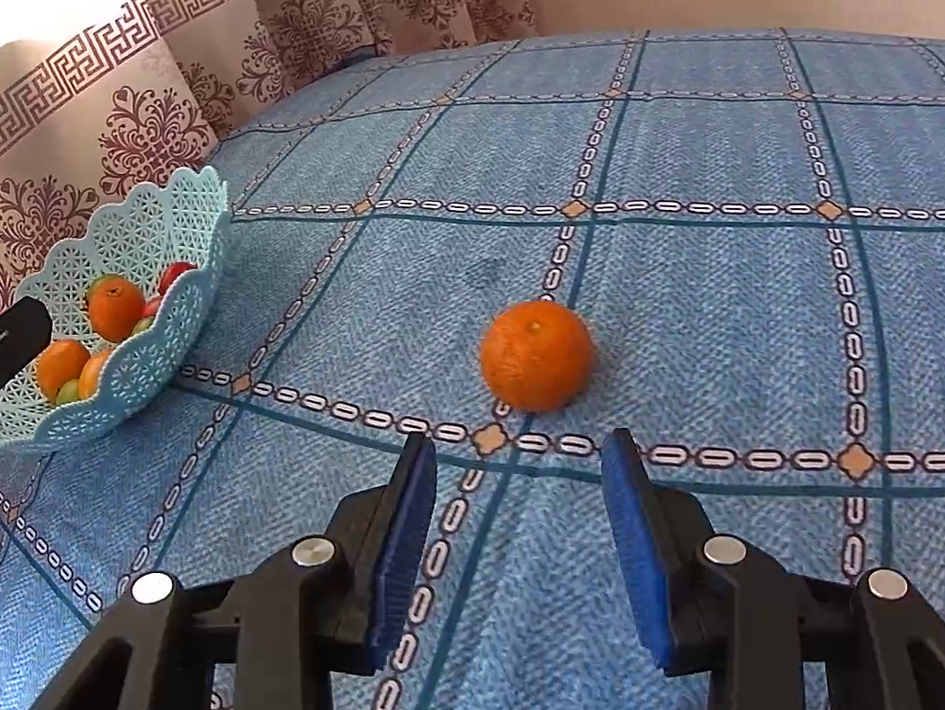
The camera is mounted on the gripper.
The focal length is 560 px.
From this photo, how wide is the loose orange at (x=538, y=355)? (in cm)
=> 4
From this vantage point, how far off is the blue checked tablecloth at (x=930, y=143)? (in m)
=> 0.24
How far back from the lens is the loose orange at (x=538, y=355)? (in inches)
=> 7
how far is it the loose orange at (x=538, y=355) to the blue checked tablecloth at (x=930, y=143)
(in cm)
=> 26
